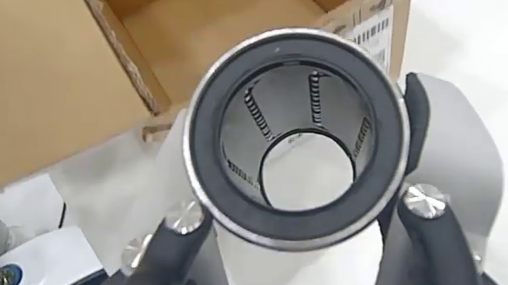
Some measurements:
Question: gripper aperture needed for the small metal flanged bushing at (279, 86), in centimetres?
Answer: approximately 5.0 centimetres

